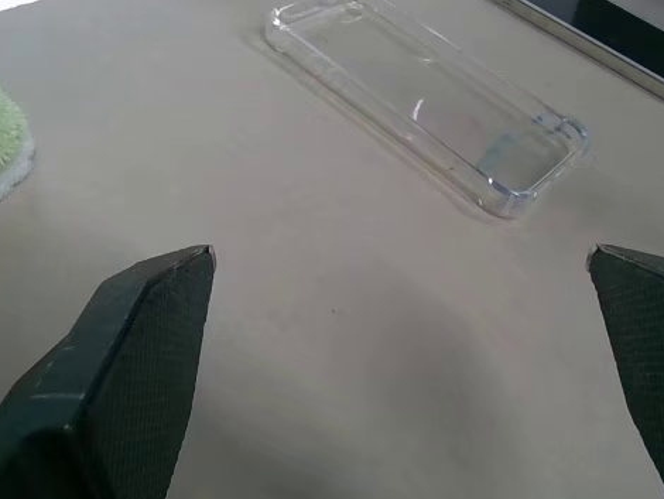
Operator: Does the surface at x=112, y=219 appear closer to the camera than the surface at x=184, y=130 in this picture? Write 1 for yes and 0 for no.
Robot: 1
Operator: distance camera the surface at x=428, y=406
Answer in mm.
Robot: 129 mm.
Operator: The surface at x=562, y=235 is how far from the surface at x=352, y=101 in mm?
Robot: 86 mm.
Operator: Find out if the surface at x=562, y=235 is farther than 360 mm from the camera
Write 1 for yes and 0 for no.
Robot: 0
Operator: Depth to the surface at x=427, y=137, please. Answer in mm.
Robot: 195 mm.
Operator: is the surface at x=23, y=37 closer than 80 mm to the camera
Write 1 for yes and 0 for no.
Robot: 0
Operator: In this picture, how far from the camera is the surface at x=352, y=101 in mm?
Robot: 200 mm.
